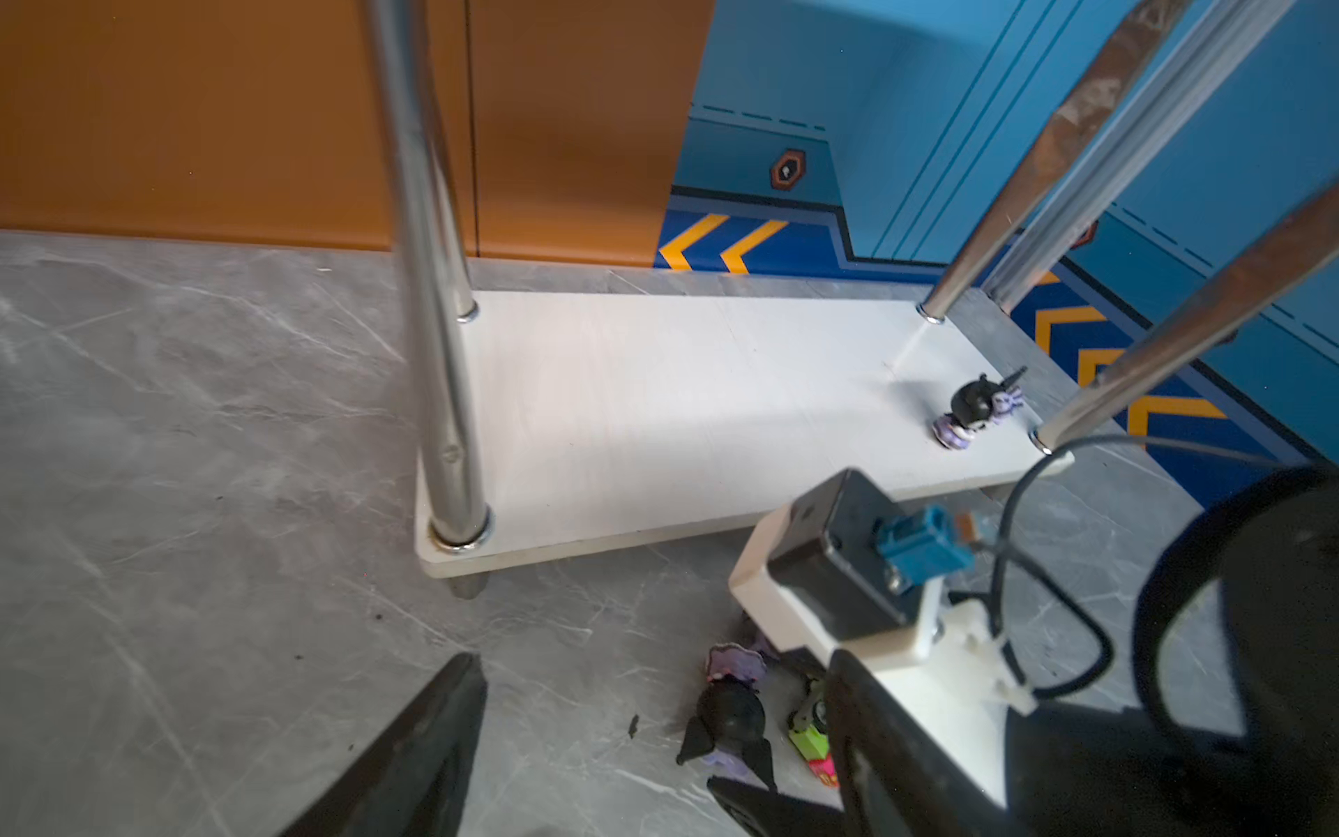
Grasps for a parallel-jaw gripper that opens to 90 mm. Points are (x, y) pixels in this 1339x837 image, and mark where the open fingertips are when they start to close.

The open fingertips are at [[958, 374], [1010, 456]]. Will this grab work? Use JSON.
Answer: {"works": true}

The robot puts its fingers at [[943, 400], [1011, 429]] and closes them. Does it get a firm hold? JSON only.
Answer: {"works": true}

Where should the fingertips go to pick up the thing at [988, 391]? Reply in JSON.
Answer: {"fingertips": [[942, 407], [1018, 412]]}

